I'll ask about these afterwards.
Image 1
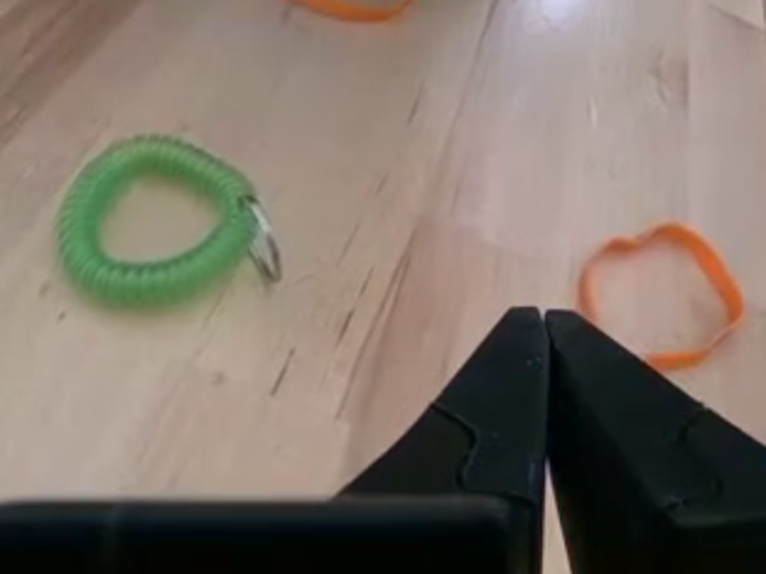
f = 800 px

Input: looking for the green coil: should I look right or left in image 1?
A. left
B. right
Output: A. left
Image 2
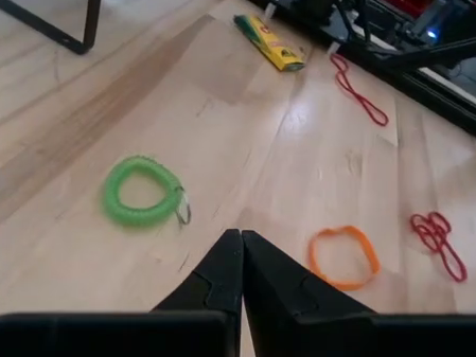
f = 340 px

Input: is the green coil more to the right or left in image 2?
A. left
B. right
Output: A. left
